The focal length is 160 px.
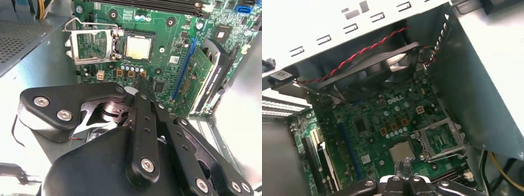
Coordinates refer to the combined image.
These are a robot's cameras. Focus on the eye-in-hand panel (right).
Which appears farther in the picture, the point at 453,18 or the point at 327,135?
the point at 327,135

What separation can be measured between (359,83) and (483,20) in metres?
0.130

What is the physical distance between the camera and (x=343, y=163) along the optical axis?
21.6cm

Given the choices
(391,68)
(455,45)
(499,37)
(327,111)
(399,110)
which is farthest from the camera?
(399,110)

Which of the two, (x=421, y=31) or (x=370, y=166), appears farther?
(x=370, y=166)

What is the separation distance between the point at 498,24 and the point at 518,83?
5.2cm

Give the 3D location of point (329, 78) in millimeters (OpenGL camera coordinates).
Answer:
(-52, 18, -134)

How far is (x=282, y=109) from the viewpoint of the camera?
0.232 meters

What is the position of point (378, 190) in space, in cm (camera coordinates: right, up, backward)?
(-0.8, -5.6, -10.0)

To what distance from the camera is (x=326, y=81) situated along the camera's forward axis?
13.2 centimetres

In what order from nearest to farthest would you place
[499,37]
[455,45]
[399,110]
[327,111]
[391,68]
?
[499,37] → [455,45] → [391,68] → [327,111] → [399,110]

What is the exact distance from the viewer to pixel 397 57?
0.165 m

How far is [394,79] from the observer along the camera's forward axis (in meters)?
0.217

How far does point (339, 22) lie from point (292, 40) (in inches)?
1.51

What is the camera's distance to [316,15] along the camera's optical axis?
0.410 feet

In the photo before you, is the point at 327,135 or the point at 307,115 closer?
the point at 327,135

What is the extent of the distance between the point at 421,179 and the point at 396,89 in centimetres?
17.9

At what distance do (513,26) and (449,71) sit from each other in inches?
3.01

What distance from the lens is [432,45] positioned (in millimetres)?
207

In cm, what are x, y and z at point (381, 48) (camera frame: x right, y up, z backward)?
(-0.9, 4.3, -13.3)

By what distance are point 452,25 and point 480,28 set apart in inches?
0.96

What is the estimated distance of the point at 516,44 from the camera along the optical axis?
0.130m

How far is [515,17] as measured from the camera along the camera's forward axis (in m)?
0.133
